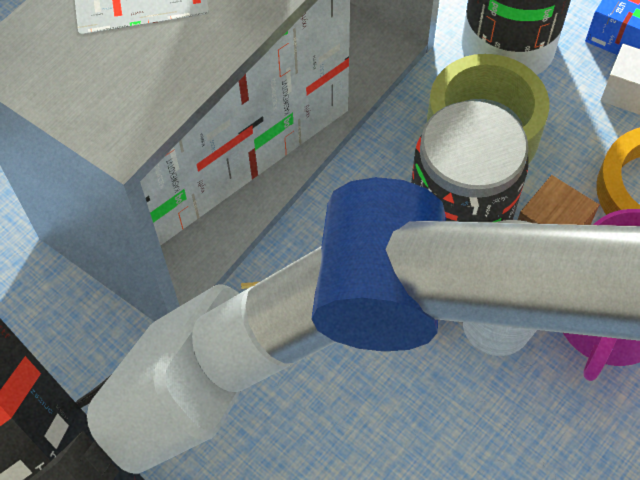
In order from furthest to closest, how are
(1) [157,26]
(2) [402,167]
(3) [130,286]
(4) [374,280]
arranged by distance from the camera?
(2) [402,167] > (3) [130,286] > (1) [157,26] > (4) [374,280]

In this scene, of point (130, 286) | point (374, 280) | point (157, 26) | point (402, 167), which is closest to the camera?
point (374, 280)

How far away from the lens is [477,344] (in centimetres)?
76.2

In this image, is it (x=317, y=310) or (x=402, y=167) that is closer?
(x=317, y=310)

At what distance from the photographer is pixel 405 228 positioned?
460mm

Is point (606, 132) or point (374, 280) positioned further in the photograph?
point (606, 132)

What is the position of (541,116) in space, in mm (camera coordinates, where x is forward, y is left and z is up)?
(820, -185, 103)

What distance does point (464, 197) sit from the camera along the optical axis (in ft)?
2.273

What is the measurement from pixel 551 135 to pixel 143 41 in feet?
1.299

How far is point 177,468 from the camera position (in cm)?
72.7

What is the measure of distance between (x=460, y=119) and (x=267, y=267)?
207mm

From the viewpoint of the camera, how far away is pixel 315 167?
0.842m

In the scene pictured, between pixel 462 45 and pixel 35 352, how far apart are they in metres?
0.469

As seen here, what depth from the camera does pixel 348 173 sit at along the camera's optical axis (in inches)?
33.56

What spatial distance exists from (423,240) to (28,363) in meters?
0.308

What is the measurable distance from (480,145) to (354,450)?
24.3 centimetres

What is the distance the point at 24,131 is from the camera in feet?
2.061

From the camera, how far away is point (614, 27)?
0.887m

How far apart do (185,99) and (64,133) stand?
0.077m

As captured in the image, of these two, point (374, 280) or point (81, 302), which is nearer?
point (374, 280)

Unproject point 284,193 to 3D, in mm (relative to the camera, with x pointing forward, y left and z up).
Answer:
(829, 30, 39)

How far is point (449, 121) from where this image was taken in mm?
706

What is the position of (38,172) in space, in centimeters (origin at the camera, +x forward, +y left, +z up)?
(67.8, 19.4, 4.6)
